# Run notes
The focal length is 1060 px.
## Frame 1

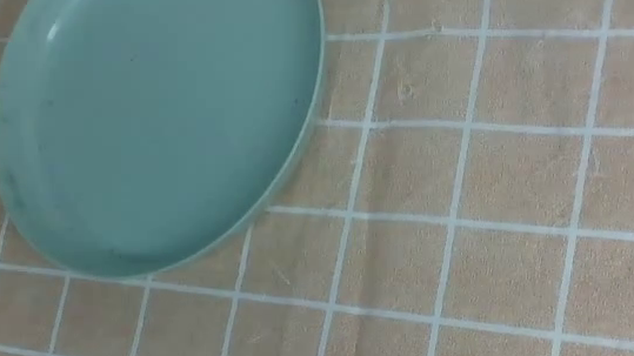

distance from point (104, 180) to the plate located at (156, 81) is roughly 5.3 cm
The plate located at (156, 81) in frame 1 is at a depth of 50.5 cm.
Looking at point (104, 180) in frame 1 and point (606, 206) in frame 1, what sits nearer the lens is point (606, 206) in frame 1.
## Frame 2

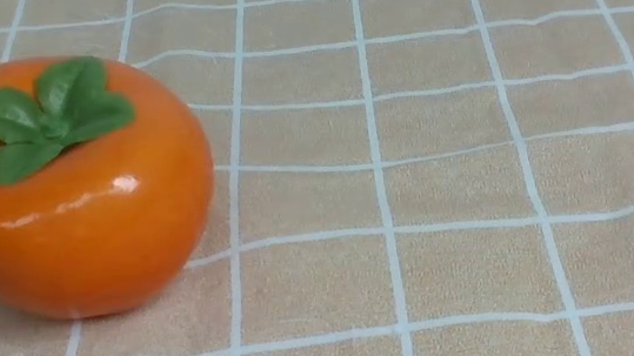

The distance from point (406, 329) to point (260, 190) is 8.0 cm.
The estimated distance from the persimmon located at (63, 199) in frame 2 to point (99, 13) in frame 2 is 19.9 cm.
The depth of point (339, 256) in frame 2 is 32.7 cm.
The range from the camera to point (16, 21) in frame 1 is 58.2 cm.
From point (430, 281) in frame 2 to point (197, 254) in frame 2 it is 7.4 cm.
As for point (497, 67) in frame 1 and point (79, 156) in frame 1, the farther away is point (79, 156) in frame 1.
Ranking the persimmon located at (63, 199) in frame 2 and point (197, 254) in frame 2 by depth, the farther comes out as point (197, 254) in frame 2.
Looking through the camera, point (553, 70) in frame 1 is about 42.3 cm away.
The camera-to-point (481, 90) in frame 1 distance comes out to 43.4 cm.
